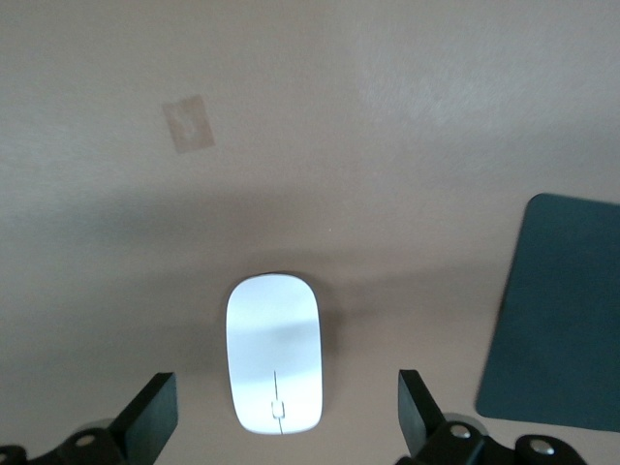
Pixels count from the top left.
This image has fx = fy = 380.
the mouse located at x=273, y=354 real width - 6 centimeters
